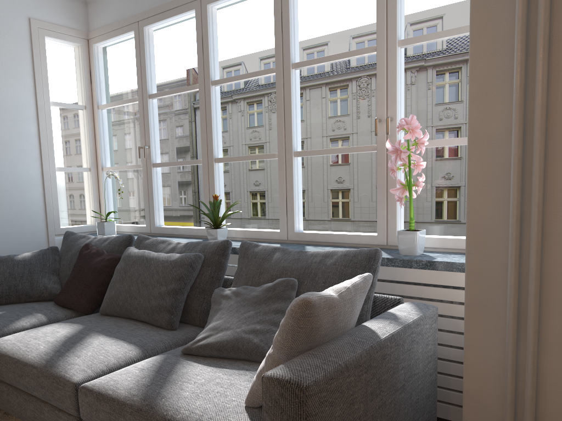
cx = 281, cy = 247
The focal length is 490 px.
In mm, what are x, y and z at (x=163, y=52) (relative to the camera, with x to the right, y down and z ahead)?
(-6770, -11205, 27910)

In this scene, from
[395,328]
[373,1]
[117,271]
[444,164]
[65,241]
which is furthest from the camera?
[444,164]

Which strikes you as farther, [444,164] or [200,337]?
[444,164]

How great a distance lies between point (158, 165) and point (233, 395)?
253 cm

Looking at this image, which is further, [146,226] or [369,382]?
[146,226]

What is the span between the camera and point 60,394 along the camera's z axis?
6.60 feet

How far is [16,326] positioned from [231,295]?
1341 mm

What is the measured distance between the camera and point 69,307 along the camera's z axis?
303 centimetres

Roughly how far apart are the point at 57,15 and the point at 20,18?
315 millimetres

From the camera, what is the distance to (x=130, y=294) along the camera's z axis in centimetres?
275

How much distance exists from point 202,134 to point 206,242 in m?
1.04

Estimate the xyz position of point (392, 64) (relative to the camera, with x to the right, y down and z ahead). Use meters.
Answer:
(0.59, -0.97, 2.58)

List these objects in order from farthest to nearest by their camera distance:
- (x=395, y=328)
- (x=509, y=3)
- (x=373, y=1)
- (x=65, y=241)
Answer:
(x=373, y=1) > (x=65, y=241) > (x=395, y=328) > (x=509, y=3)

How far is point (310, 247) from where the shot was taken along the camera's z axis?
2860 mm

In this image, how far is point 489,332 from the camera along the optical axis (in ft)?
4.96

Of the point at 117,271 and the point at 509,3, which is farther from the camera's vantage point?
the point at 117,271

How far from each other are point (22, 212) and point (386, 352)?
3.29 m

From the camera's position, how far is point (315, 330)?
59.8 inches

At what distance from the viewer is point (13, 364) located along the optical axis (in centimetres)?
226

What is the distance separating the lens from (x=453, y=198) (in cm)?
5416

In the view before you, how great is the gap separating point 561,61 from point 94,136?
151 inches

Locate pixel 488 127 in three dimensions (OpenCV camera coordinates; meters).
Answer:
(0.62, -0.36, 1.45)

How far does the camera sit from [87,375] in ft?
6.63
